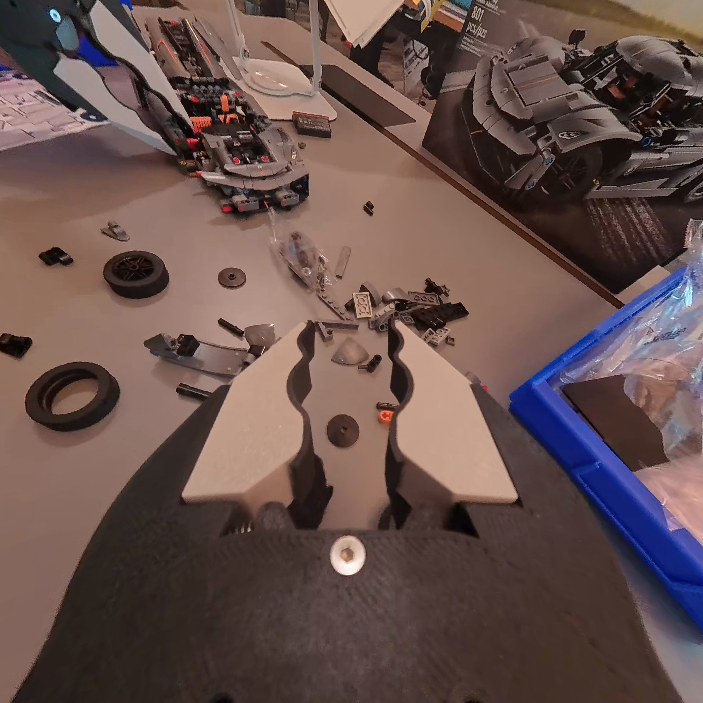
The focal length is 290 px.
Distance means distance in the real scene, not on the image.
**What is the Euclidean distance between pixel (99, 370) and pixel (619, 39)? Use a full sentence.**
The distance separating pixel (99, 370) and pixel (619, 39) is roughly 0.545m.

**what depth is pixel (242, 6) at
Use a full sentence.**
Pixel (242, 6) sits 2.606m from the camera.

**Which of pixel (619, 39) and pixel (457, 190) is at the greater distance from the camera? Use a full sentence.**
Between pixel (619, 39) and pixel (457, 190), the object deeper in the scene is pixel (457, 190).

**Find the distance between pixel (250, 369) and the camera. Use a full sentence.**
From the lens, pixel (250, 369) is about 0.099m away.

